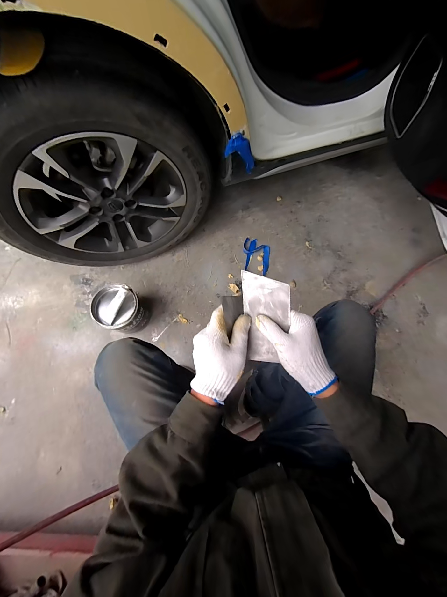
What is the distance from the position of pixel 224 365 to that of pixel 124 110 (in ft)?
1.659

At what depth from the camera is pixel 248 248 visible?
0.967 m

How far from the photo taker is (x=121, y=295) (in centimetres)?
72.8

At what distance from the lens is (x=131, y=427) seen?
423 mm

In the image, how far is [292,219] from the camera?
1.009m

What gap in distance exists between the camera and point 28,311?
2.902ft

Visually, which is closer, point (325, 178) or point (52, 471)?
point (52, 471)

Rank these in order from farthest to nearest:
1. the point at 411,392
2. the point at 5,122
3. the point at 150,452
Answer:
the point at 411,392 → the point at 5,122 → the point at 150,452

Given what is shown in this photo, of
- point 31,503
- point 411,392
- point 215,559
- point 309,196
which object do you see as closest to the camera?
point 215,559

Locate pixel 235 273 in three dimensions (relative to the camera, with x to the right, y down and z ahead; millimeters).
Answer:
(48, -103, 938)

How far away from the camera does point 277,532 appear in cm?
23.6

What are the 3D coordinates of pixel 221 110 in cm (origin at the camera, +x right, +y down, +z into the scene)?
(-0.5, -39.4, 47.9)

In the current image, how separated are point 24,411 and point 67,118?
2.958ft

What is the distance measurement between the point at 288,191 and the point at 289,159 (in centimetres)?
35.2

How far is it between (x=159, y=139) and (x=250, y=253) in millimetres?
550

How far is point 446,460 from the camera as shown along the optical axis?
0.280 meters

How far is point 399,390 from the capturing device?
82.9cm

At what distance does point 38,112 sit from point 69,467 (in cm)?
96.0

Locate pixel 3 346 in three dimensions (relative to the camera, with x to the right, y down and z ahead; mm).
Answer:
(-822, 178, 849)

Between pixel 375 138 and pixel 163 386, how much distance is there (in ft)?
2.855

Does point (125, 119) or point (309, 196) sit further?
point (309, 196)

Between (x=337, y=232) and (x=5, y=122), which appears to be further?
(x=337, y=232)

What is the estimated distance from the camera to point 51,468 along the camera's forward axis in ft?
2.416
